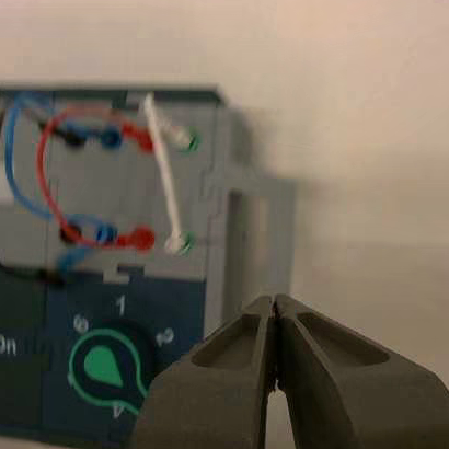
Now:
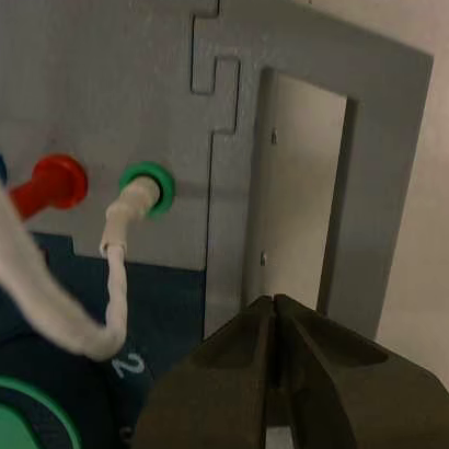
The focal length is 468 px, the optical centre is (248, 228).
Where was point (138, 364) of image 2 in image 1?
[170, 335]
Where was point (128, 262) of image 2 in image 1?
[169, 278]
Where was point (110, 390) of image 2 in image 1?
[154, 350]
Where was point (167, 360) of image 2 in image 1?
[185, 333]
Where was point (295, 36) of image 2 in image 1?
[242, 177]
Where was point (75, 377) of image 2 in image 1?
[138, 338]
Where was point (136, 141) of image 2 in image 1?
[177, 221]
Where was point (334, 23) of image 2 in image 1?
[257, 172]
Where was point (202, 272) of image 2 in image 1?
[204, 282]
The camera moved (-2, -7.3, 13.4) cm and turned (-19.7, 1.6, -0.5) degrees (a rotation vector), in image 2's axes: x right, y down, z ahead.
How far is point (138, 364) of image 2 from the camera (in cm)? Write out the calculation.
In image 1: (170, 335)
Lens distortion: small
With the camera's turn undone = (170, 335) rotated by (19.7, -1.6, 0.5) degrees = (158, 171)
Parallax in y = 171 - 364 = -193 px
Pixels from centre = 171 - 228 = -57 px
Depth = (focal length × move down - pixels from centre × move ahead) / parallax = (468 × (-7.3) - (-57) × 13.4) / (-193) = (-3416.4 - (-763.8)) / (-193) = -2652.6 / (-193) = 13.7 cm
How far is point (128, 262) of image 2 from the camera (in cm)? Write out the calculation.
In image 1: (169, 278)
Lens distortion: small
With the camera's turn undone = (169, 278) rotated by (19.7, -1.6, 0.5) degrees = (154, 114)
Parallax in y = 114 - 262 = -148 px
Pixels from centre = 114 - 228 = -114 px
Depth = (focal length × move down - pixels from centre × move ahead) / parallax = (468 × (-7.3) - (-114) × 13.4) / (-148) = (-3416.4 - (-1527.6)) / (-148) = -1888.8 / (-148) = 12.8 cm
